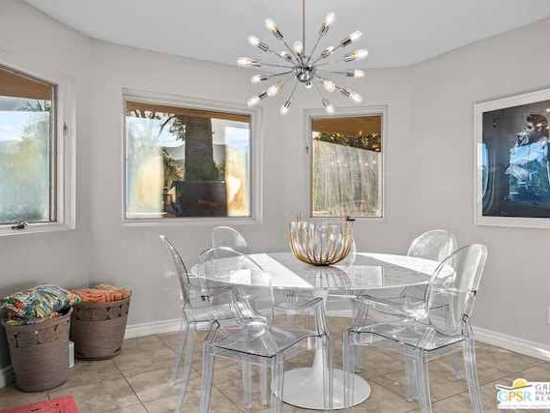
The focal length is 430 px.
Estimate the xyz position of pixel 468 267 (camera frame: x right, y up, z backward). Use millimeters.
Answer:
(905, -285, -2028)

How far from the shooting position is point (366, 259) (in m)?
2.71

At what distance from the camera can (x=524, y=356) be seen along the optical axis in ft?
10.1

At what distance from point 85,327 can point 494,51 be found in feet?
11.9

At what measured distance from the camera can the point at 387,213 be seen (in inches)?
163

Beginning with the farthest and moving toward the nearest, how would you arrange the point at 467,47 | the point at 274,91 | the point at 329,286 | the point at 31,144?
the point at 467,47, the point at 31,144, the point at 274,91, the point at 329,286

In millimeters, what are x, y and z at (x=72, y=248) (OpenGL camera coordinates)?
(-1510, -311, -3242)

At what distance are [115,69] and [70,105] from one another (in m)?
0.51

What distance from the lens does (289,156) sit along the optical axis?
433 centimetres

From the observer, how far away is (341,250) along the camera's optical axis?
92.1 inches

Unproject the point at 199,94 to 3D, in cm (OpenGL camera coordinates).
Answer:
(-68, 101, -390)

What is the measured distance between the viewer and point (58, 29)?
310 centimetres

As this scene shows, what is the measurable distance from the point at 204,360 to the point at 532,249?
97.9 inches

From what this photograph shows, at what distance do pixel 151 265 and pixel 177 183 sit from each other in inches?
30.4

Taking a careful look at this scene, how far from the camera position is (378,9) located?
114 inches

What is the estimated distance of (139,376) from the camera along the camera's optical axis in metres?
2.73

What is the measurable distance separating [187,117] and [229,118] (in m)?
0.43

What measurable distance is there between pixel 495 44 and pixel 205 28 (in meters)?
2.22

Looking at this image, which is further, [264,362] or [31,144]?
[31,144]

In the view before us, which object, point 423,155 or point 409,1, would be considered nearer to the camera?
point 409,1

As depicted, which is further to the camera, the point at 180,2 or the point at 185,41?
the point at 185,41

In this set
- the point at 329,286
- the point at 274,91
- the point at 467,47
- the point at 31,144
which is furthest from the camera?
the point at 467,47

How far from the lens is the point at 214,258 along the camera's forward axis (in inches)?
90.8
